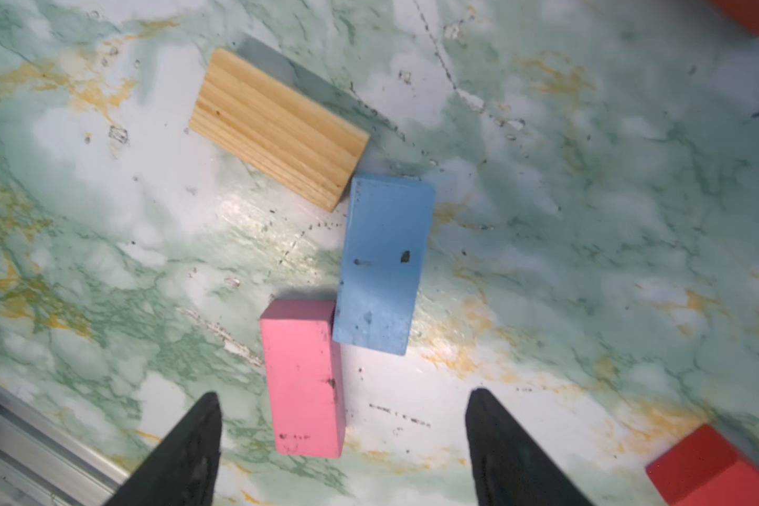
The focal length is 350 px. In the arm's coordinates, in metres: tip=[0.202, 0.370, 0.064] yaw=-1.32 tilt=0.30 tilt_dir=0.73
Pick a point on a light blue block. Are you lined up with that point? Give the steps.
Light blue block: pixel (383, 263)
Spot straight below the gripper: (351, 331)
Gap right in the image ~ 0.012 m
Gap up in the image ~ 0.026 m
Image right, in the arm's axes = (cos(yaw), sin(yaw)) = (cos(-1.32), sin(-1.32)) = (0.248, -0.969)
Image up, in the arm's axes = (-sin(yaw), cos(yaw)) = (0.969, 0.248)
Move = gap right * image right + gap up * image up = 0.012 * (0.248, -0.969) + 0.026 * (0.969, 0.248) = (0.028, -0.005) m
Goal = tip + move = (0.202, 0.370) + (0.028, -0.005) = (0.230, 0.365) m
Length of the move = sqrt(0.028**2 + (-0.005)**2) = 0.028 m
Lined up (within 0.02 m)? 0.028 >= 0.02, so no
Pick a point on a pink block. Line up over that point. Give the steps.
Pink block: pixel (303, 376)
Spot straight below the gripper: (351, 331)
Gap right in the image ~ -0.019 m
Gap up in the image ~ -0.021 m
Image right, in the arm's axes = (cos(yaw), sin(yaw)) = (cos(-1.32), sin(-1.32)) = (0.248, -0.969)
Image up, in the arm's axes = (-sin(yaw), cos(yaw)) = (0.969, 0.248)
Move = gap right * image right + gap up * image up = -0.019 * (0.248, -0.969) + (-0.021) * (0.969, 0.248) = (-0.025, 0.013) m
Goal = tip + move = (0.202, 0.370) + (-0.025, 0.013) = (0.177, 0.383) m
Length of the move = sqrt((-0.025)**2 + 0.013**2) = 0.028 m
Lined up before moving (within 0.02 m)? 0.028 >= 0.02, so no
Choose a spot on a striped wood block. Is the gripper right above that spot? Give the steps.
Striped wood block: pixel (275, 126)
Spot straight below the gripper: (351, 331)
Gap right in the image ~ -0.027 m
Gap up in the image ~ 0.071 m
Image right, in the arm's axes = (cos(yaw), sin(yaw)) = (cos(-1.32), sin(-1.32)) = (0.248, -0.969)
Image up, in the arm's axes = (-sin(yaw), cos(yaw)) = (0.969, 0.248)
Move = gap right * image right + gap up * image up = -0.027 * (0.248, -0.969) + 0.071 * (0.969, 0.248) = (0.062, 0.044) m
Goal = tip + move = (0.202, 0.370) + (0.062, 0.044) = (0.264, 0.414) m
Length of the move = sqrt(0.062**2 + 0.044**2) = 0.076 m
Lined up (within 0.02 m)? 0.076 >= 0.02, so no
